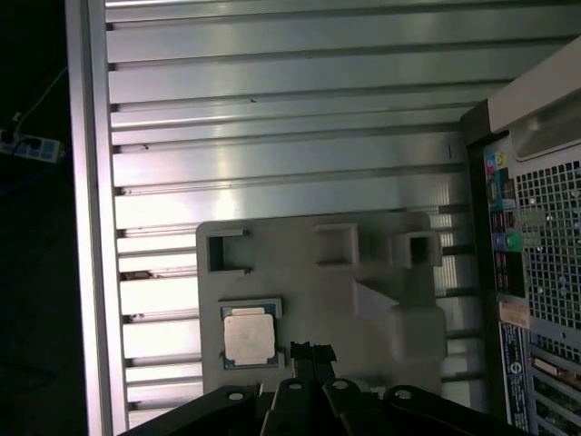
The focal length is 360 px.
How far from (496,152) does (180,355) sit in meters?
0.336

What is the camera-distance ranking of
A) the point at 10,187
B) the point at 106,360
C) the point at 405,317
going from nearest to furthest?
1. the point at 405,317
2. the point at 106,360
3. the point at 10,187

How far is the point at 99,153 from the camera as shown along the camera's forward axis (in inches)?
13.22

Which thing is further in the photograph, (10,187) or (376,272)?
(10,187)

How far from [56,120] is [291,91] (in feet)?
3.706

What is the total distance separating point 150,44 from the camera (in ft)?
1.119

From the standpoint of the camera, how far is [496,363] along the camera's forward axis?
12.67 inches

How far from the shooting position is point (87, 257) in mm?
330

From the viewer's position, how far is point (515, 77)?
1.143 feet

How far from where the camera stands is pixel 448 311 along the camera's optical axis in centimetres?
33.8

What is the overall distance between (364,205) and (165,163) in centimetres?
19.1

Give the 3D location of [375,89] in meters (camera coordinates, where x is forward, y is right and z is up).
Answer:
(0.346, 0.082, 0.129)

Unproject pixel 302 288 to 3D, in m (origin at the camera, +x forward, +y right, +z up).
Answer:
(0.329, 0.011, -0.060)

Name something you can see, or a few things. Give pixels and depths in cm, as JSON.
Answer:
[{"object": "cpu", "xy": [248, 335], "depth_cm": 31.1}, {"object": "grey holder plate", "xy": [300, 292], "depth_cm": 32.9}, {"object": "ribbed metal table", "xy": [273, 136], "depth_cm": 34.2}]

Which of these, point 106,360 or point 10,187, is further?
point 10,187

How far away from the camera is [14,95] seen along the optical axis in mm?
1152

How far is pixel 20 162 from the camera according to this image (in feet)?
3.701

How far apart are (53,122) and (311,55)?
1141 mm
